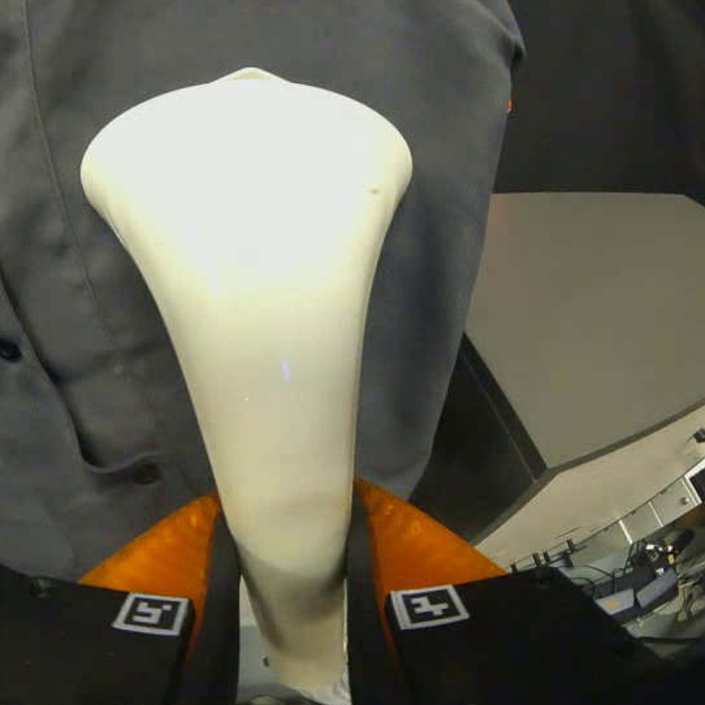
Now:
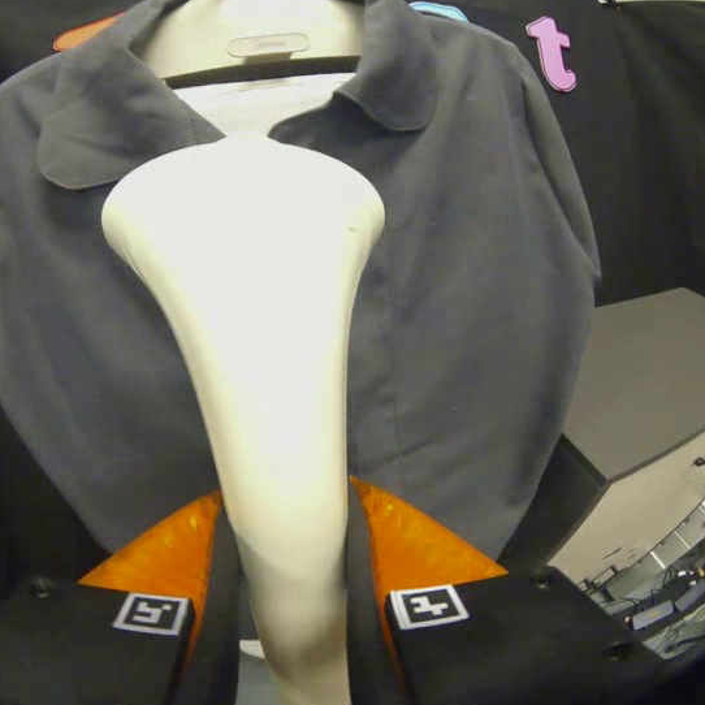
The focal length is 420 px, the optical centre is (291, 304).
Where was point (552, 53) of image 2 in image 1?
out of view
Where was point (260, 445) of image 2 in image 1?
moved
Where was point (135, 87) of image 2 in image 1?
moved
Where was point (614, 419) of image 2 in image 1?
[578, 329]
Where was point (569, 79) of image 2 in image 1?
out of view
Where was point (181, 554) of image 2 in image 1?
on the gripper
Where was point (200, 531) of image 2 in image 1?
on the gripper
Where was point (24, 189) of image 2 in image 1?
moved
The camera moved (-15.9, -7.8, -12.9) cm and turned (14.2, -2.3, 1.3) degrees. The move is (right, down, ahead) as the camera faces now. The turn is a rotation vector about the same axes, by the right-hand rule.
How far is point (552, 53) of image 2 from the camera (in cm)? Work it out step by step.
In image 1: out of view, so can't triangulate
Depth by eye ≈ 81.8 cm
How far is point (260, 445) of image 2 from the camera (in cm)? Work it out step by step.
In image 1: it moved, so can't triangulate
Depth by eye ≈ 10.6 cm
